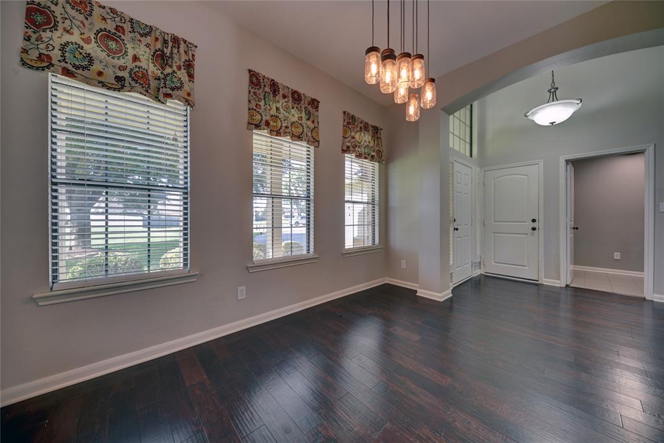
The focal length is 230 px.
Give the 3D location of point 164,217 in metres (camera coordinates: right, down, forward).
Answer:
(-1.37, -0.03, 1.91)

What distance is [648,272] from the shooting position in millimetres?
3059

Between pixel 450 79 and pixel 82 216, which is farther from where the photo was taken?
pixel 450 79

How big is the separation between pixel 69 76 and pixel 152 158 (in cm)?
63

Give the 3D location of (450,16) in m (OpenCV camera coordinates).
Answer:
(1.08, -1.87, 2.13)

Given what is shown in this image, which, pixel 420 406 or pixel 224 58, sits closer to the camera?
pixel 420 406

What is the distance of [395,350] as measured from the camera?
195 cm

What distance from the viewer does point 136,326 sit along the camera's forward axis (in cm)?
178

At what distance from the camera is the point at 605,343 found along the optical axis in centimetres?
201

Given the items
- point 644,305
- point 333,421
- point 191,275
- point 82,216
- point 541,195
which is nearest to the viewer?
point 333,421

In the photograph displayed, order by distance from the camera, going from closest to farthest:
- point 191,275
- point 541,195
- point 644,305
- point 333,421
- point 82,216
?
point 333,421
point 82,216
point 191,275
point 644,305
point 541,195

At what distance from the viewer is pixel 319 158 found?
2939 mm

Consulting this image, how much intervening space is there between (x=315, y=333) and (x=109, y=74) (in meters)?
2.60

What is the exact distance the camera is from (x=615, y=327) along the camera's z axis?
7.54 ft

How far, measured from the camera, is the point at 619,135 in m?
3.21

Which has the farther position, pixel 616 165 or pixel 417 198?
pixel 616 165

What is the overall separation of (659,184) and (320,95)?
4.45 metres

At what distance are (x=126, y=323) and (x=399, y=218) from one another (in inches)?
134

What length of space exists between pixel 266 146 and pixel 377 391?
2.35 m

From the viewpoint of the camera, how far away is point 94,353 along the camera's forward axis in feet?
5.38

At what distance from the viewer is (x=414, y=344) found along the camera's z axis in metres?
2.05

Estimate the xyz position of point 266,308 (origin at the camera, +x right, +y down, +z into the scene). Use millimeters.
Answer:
(-702, 926, 2486)

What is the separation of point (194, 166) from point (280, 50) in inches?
64.7
